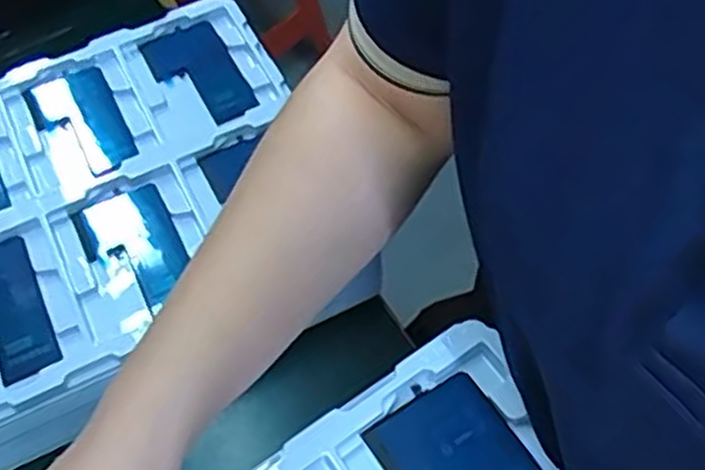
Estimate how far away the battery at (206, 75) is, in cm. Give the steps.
Endpoints: (175, 28), (231, 121)
Physical size ≈ 8.9 cm
Size in the image = √((231 − 175)² + (121 − 28)²) = 109 px
Focal length ≈ 790 px
Distance = focal length × physical size ÷ size in the image = 790 × 8.9 ÷ 109 = 64.5 cm
